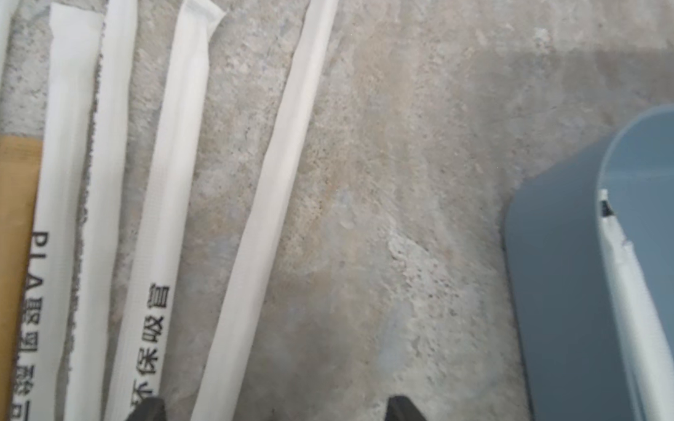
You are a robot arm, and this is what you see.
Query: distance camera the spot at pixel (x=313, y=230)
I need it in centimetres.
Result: 12.3 centimetres from the camera.
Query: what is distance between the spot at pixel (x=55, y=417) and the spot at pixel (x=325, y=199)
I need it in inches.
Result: That's roughly 3.5 inches.
